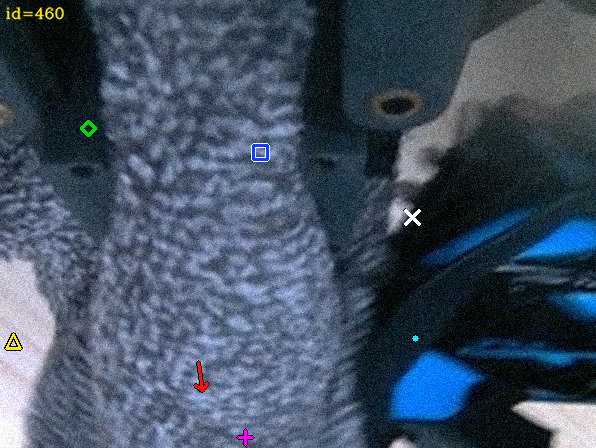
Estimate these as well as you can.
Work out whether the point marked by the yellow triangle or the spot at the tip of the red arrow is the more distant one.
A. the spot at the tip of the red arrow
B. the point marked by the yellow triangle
B
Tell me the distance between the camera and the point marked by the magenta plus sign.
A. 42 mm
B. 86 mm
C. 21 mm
B
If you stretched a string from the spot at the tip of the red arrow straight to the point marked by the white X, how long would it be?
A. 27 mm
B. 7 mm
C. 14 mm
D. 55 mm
D
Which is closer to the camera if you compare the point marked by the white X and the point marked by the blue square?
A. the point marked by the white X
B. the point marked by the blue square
B
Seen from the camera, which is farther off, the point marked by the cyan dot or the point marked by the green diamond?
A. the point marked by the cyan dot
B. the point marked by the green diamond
A
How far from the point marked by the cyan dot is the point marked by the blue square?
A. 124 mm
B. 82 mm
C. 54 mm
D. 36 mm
C
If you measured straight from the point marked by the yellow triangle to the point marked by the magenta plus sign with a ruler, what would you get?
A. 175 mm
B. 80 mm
A
